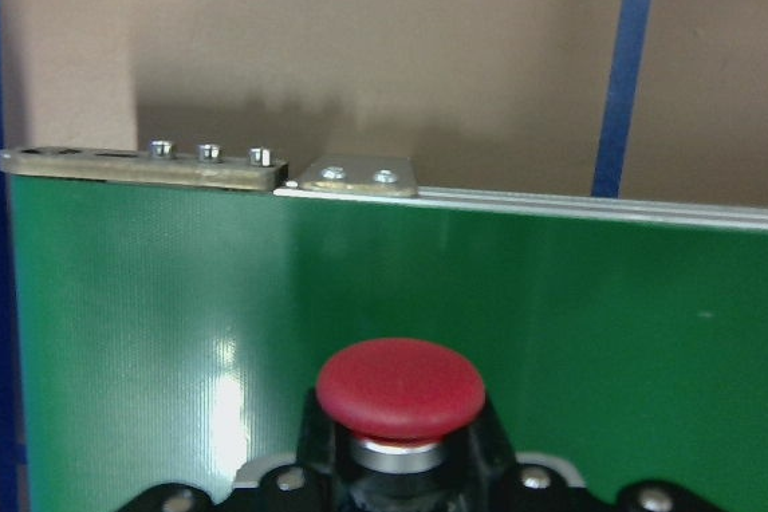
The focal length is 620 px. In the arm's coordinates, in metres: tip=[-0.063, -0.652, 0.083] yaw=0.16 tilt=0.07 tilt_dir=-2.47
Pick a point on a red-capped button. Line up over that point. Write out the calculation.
Red-capped button: at (402, 390)
Where the gripper would land: (405, 425)
Gap right in the picture ≈ -0.001 m
Gap up in the picture ≈ 0.018 m
Picture right, in the arm's axes = (cos(yaw), sin(yaw)) = (cos(0.16), sin(0.16)) = (0.987, 0.159)
Picture up, in the arm's axes = (-sin(yaw), cos(yaw)) = (-0.159, 0.987)
Move = gap right · picture right + gap up · picture up = -0.001 · (0.987, 0.159) + 0.018 · (-0.159, 0.987) = (-0.004, 0.018) m
Target = tip + move = (-0.063, -0.652) + (-0.004, 0.018) = (-0.067, -0.634) m
Length of the move = √((-0.004)² + 0.018²) = 0.018 m
Lined up already (within 0.02 m)? 0.018 < 0.02, so yes
